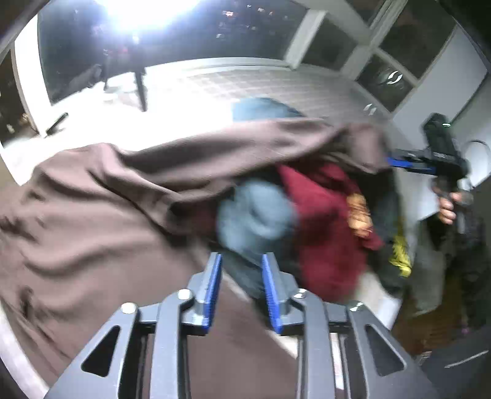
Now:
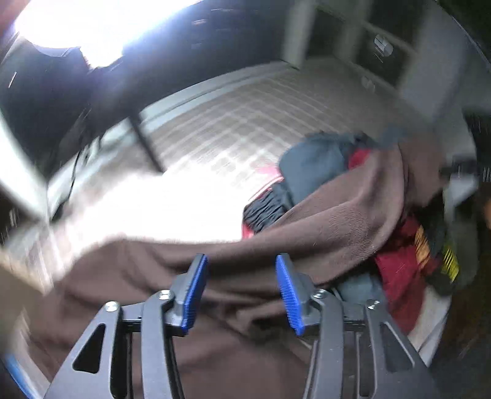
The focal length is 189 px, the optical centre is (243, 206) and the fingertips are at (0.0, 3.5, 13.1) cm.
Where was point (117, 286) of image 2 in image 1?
[82, 177]
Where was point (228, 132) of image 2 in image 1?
[209, 96]
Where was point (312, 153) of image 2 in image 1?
[258, 105]
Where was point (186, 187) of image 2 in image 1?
[159, 123]
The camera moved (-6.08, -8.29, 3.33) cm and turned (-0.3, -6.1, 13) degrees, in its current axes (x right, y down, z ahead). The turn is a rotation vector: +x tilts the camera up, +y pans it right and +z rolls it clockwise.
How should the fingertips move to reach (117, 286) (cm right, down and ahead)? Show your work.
Match in image 1: (82, 177)
Lens distortion: too large to triangulate
Depth by eye ≈ 16.4 cm
Right of the camera ≈ -14.1 cm
Down from the camera ≈ 9.0 cm
Offset = (right, down, depth) - fingertips = (-14.1, 9.0, 16.4) - (0.0, 3.5, 13.1) = (-14.1, 5.5, 3.3) cm
Is that point where the fingertips would close? no
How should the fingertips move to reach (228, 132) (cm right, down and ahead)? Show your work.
Match in image 1: (209, 96)
Lens distortion: too large to triangulate
Depth by eye ≈ 32.2 cm
Right of the camera ≈ -2.7 cm
Down from the camera ≈ -13.4 cm
Offset = (right, down, depth) - fingertips = (-2.7, -13.4, 32.2) - (0.0, 3.5, 13.1) = (-2.7, -16.9, 19.1) cm
Is that point where the fingertips would close? no
